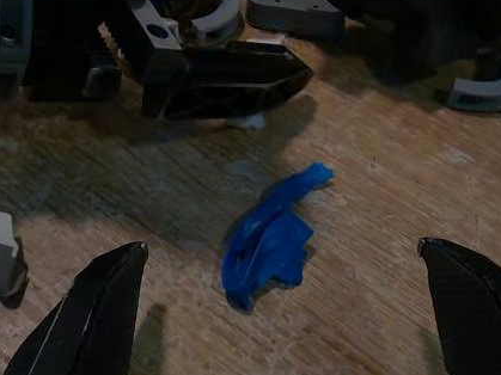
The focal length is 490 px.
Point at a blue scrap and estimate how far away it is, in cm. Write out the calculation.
Location: (268, 233)
Opposite edges: (237, 223), (306, 244)
Apparent span = sqrt((306 - 237)^2 + (244 - 223)^2) = 72 px
Real span ≈ 2.4 cm
Distance from the camera = focal length * real span / apparent span = 490 * 2.4 / 72 = 16.3 cm
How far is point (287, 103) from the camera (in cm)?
21.7
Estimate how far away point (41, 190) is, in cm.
16.7
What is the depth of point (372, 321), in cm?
14.5
